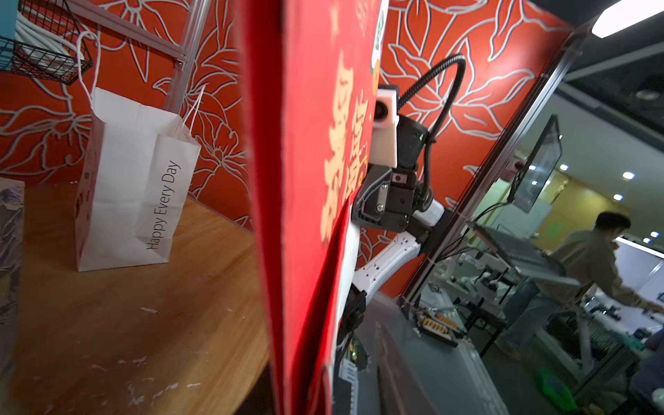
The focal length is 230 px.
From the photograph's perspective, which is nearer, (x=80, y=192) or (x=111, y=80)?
(x=80, y=192)

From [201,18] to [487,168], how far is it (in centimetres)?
100.6

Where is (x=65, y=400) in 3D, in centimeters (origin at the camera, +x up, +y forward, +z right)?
(-23.1, 28.7, -33.4)

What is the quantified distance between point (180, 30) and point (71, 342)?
2.664 ft

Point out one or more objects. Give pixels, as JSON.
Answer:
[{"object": "red bag", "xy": [305, 180]}]

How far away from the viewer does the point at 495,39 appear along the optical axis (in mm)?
646

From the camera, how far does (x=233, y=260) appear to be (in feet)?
2.10

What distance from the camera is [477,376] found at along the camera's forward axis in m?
0.70

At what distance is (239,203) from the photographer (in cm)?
87.8

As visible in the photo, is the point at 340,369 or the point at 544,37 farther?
the point at 544,37

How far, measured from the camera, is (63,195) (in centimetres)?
55.8

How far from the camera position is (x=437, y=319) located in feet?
2.79

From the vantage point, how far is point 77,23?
50.1 cm

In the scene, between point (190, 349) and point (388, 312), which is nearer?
point (190, 349)

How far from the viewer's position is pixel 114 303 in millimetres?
406

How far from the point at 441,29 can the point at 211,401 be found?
3.088 ft

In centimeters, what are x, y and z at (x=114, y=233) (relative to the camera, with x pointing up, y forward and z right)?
(-5.7, 43.2, -41.3)

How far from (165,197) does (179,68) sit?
0.54m
